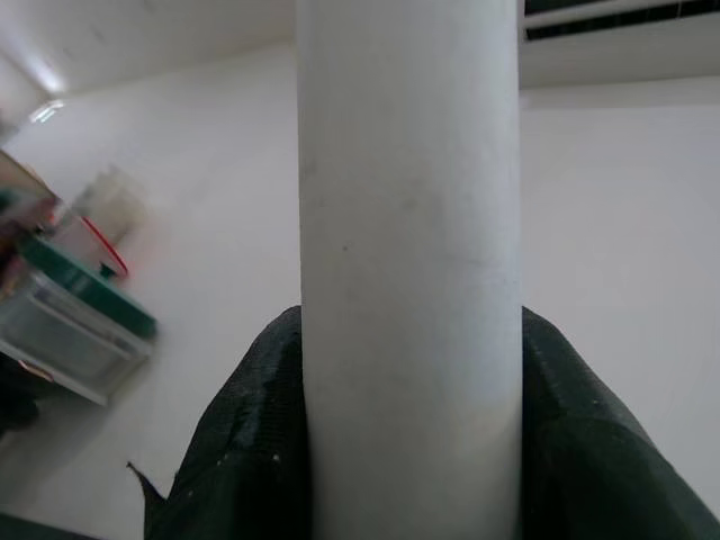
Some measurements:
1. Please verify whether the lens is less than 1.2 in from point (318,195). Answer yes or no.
No.
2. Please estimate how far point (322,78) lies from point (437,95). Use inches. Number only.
0.6
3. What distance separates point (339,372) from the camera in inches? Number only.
2.4
